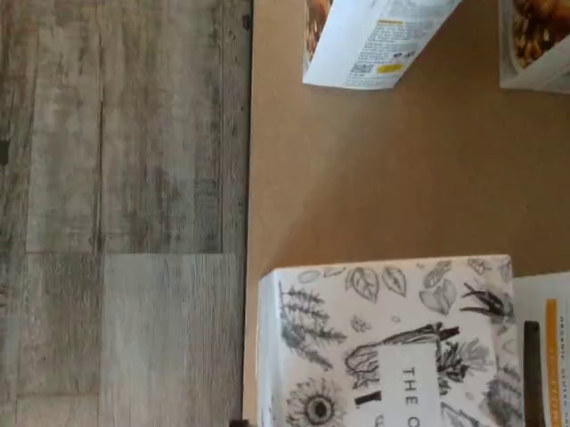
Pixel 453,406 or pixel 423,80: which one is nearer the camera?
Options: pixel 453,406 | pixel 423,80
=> pixel 453,406
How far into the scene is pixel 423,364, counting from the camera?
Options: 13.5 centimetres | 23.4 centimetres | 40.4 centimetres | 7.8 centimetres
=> 13.5 centimetres
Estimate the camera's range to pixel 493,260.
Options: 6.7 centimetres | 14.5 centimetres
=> 14.5 centimetres
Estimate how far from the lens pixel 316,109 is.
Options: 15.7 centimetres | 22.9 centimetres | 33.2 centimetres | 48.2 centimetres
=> 33.2 centimetres
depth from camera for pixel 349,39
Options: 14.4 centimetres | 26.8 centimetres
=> 26.8 centimetres
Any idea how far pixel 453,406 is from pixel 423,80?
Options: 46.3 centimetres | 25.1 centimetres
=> 25.1 centimetres
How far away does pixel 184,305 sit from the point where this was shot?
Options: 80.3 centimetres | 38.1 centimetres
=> 38.1 centimetres
